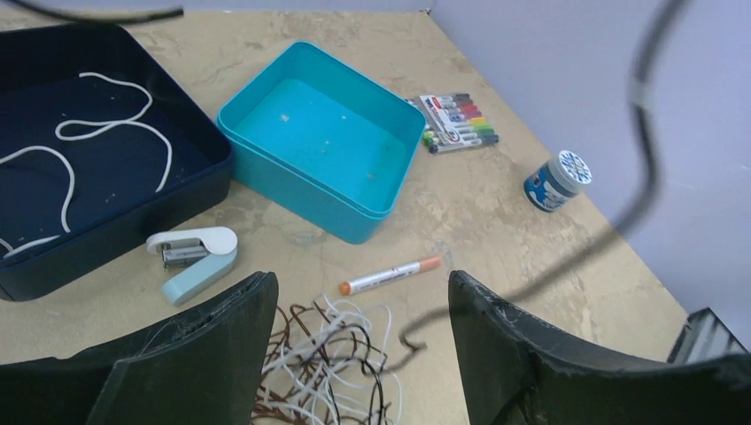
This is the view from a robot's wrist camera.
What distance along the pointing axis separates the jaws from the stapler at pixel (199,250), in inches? About 4.2 in.
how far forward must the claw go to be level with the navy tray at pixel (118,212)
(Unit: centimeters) Approximately 9.7 cm.
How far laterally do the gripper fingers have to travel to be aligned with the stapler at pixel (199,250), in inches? Best guess: 5.5 in left.
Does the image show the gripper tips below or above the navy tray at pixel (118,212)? In the image, the gripper tips are below the navy tray at pixel (118,212).
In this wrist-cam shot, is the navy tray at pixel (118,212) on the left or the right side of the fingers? My answer: left.
